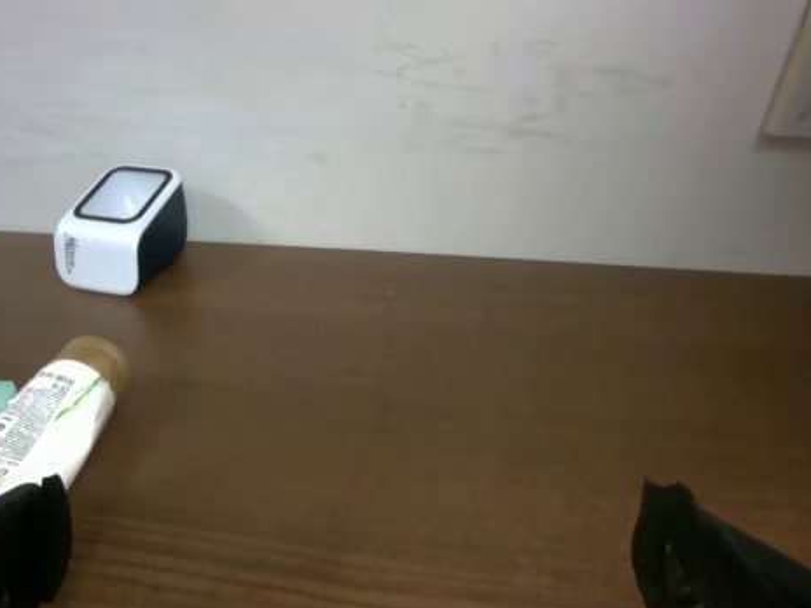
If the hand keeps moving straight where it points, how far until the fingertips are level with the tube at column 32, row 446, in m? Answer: 0.171 meters
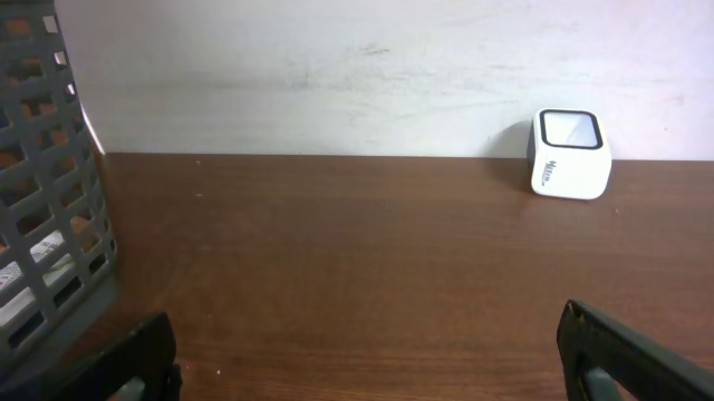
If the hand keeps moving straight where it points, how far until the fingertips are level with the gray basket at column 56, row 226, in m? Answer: 0.157 meters
